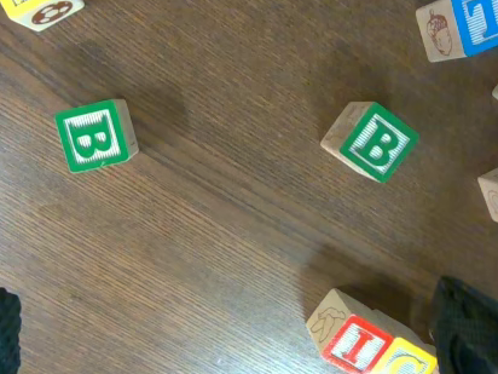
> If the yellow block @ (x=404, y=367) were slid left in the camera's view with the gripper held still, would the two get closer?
yes
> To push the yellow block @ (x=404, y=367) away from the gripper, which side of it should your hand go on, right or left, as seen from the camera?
left
